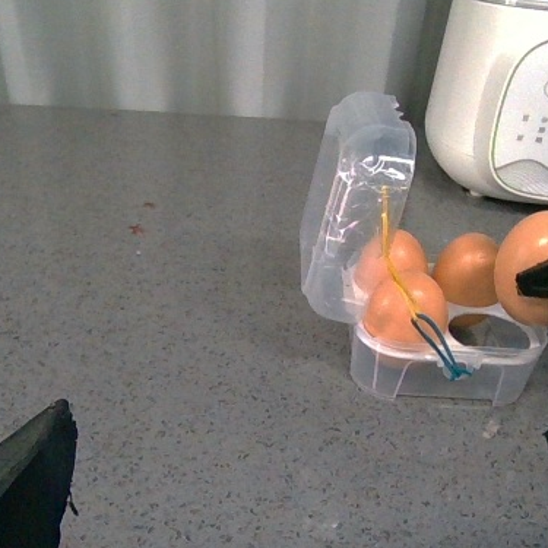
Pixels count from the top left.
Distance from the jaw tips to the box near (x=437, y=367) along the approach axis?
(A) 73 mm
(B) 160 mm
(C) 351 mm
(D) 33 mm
(B)

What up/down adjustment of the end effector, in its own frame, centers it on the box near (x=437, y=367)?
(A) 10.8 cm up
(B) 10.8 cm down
(B)

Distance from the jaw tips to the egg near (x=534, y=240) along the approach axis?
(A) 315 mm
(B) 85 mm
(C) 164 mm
(C)

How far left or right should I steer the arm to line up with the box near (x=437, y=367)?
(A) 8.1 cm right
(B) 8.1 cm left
(A)

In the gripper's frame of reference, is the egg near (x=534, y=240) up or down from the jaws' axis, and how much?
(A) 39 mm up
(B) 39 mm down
(B)

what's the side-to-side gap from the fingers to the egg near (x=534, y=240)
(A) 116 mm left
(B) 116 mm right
(B)

